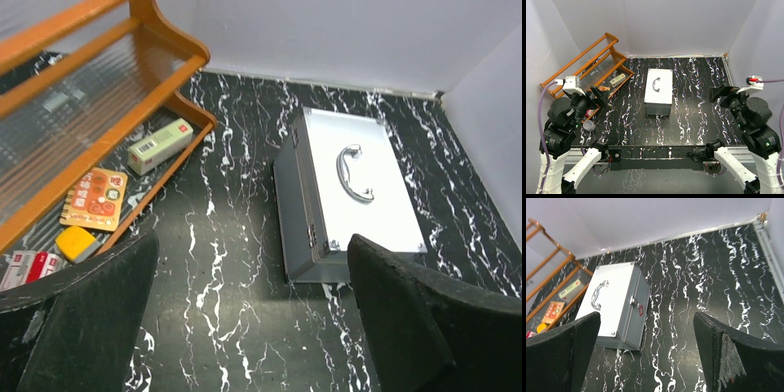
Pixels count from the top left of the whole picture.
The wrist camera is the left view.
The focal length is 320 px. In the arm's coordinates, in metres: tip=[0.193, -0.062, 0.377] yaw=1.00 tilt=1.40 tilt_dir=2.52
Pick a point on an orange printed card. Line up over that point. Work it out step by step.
Orange printed card: pixel (94, 198)
Going straight down, the gripper lands at: (178, 334)
Error right in the picture ≈ -0.156 m
Error up in the picture ≈ 0.189 m
Picture right, in the arm's axes = (cos(yaw), sin(yaw)) = (cos(1.00), sin(1.00)) = (0.540, 0.841)
Picture up, in the arm's axes = (-sin(yaw), cos(yaw)) = (-0.841, 0.540)
Move = error right × picture right + error up × picture up = -0.156 × (0.540, 0.841) + 0.189 × (-0.841, 0.540) = (-0.243, -0.029) m
New position = tip + move = (0.193, -0.062) + (-0.243, -0.029) = (-0.050, -0.091) m
Length of the move = √((-0.243)² + (-0.029)²) = 0.245 m
Lined up to begin with (within 0.02 m)? 0.245 ≥ 0.02, so no
